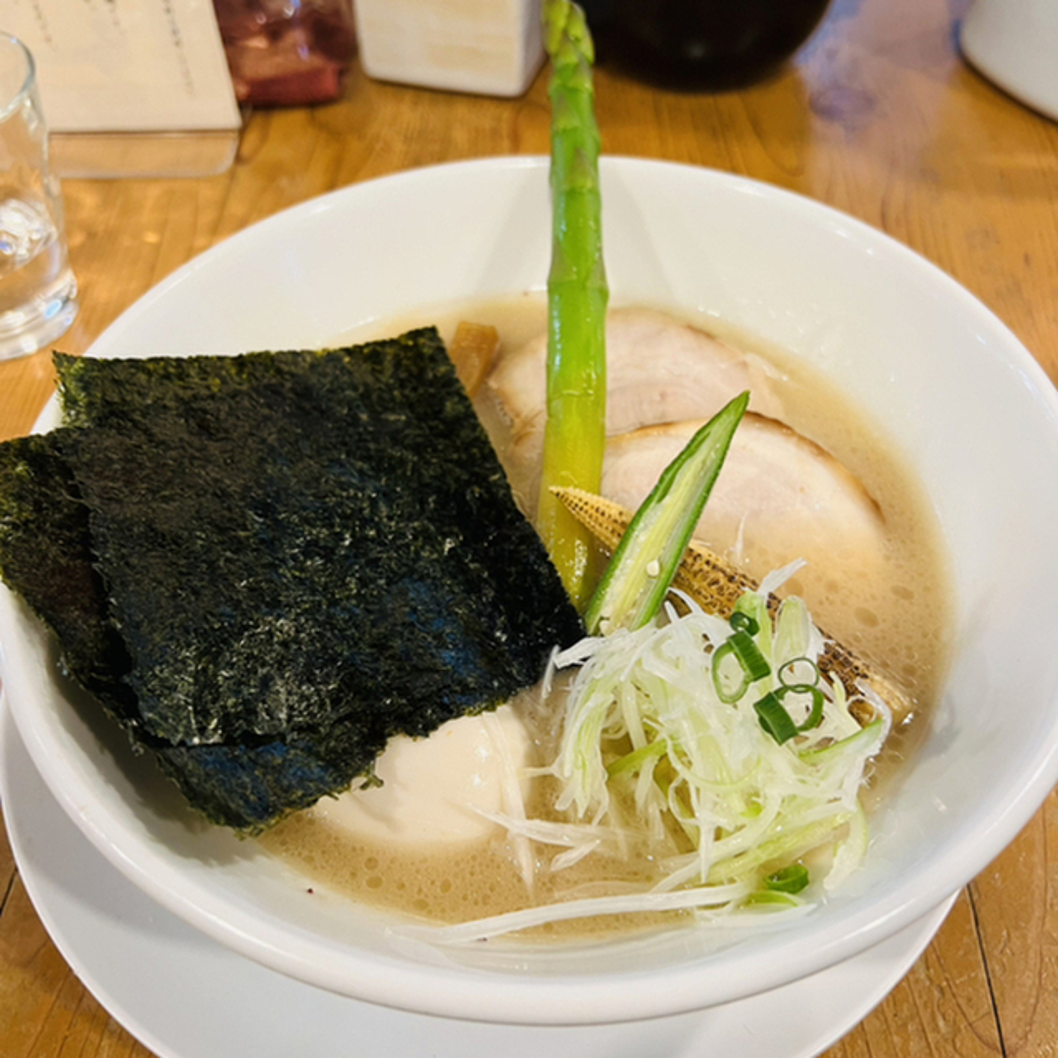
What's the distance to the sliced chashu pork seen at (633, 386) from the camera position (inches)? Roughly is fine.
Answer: 12 in
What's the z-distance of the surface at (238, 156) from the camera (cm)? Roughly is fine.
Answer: 42 cm
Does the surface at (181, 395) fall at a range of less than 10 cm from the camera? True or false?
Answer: false
